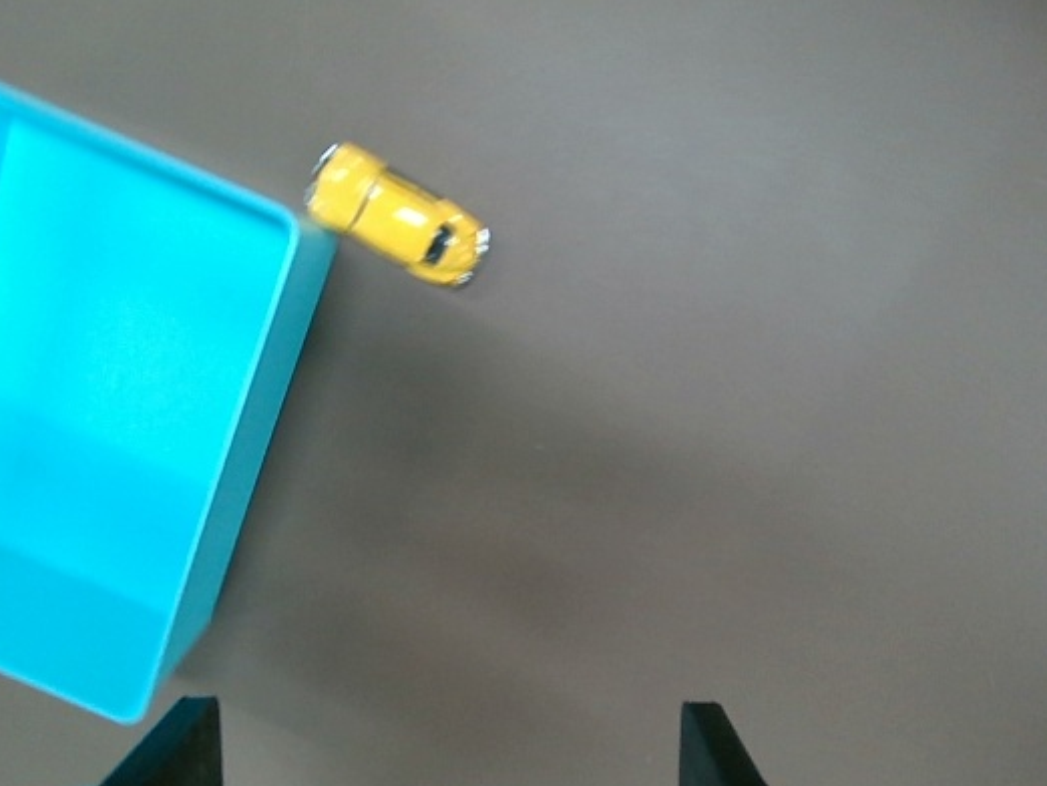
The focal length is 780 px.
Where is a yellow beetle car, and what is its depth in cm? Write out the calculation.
Location: (360, 198)
Edges: (314, 169), (478, 263)
Apparent span = sqrt((478 - 314)^2 + (263 - 169)^2) = 189 px
Real span: about 11.3 cm
Distance = focal length * real span / apparent span = 780 * 11.3 / 189 = 46.6 cm
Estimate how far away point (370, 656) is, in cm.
55.8
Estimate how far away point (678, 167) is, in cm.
46.5
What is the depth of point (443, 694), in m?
0.56
